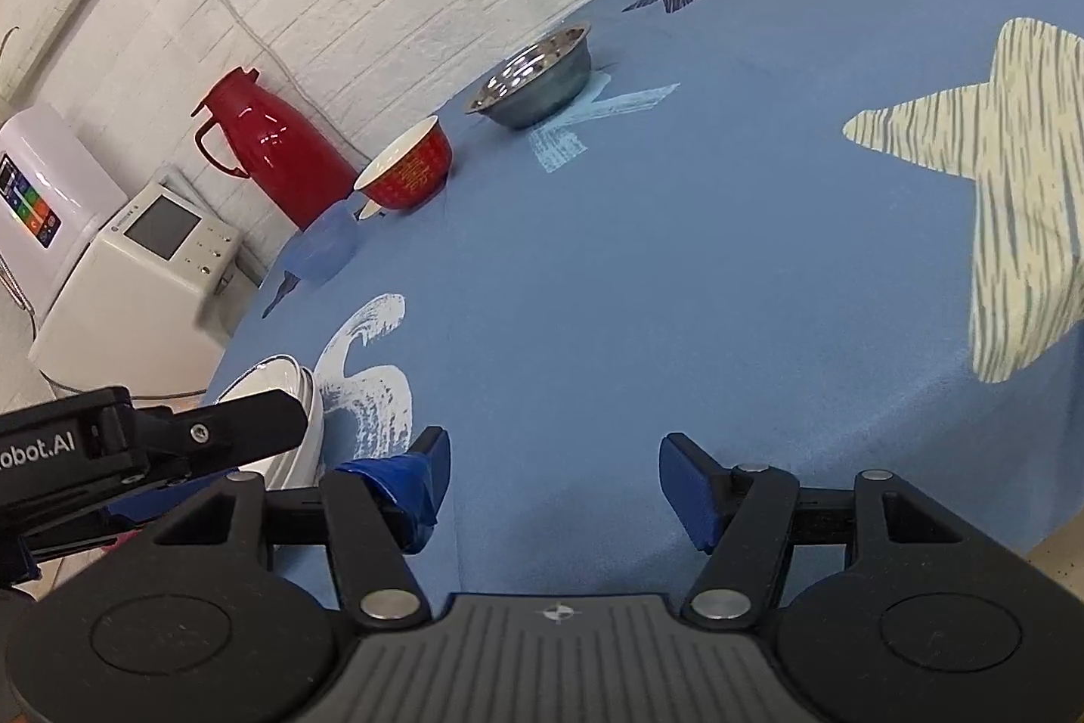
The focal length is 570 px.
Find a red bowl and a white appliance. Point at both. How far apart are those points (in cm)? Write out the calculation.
Red bowl: pixel (407, 172), depth: about 50.1 cm
White appliance: pixel (134, 296), depth: about 73.0 cm
Gap across the image: about 56.6 cm
Depth gap = 73.0 - 50.1 = 22.9 cm
Distance = sqrt(gap across the image^2 + depth gap^2) = sqrt(56.6^2 + 22.9^2) = 61.1 cm
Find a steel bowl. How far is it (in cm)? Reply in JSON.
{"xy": [542, 77], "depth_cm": 45.2}
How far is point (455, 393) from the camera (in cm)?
27.9
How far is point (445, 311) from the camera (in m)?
0.346
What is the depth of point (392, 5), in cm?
80.7
